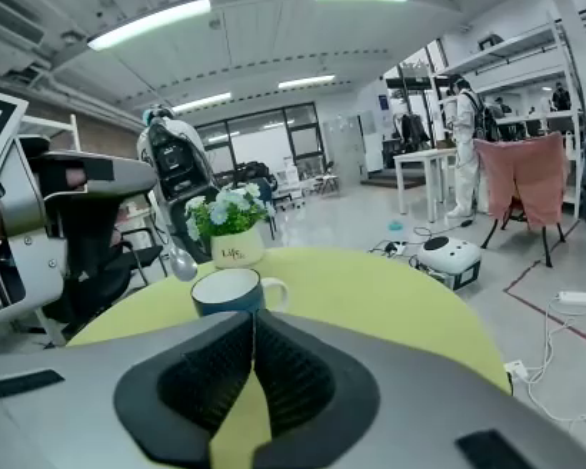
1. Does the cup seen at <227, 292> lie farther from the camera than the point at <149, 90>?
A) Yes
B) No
B)
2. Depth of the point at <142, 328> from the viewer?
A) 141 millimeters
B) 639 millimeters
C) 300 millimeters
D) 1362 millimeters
C)
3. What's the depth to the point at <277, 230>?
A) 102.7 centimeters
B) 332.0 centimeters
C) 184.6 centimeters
B)
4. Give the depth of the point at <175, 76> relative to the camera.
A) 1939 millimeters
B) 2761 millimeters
B)
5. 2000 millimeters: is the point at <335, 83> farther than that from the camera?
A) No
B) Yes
B)
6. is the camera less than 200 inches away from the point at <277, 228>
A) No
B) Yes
B)
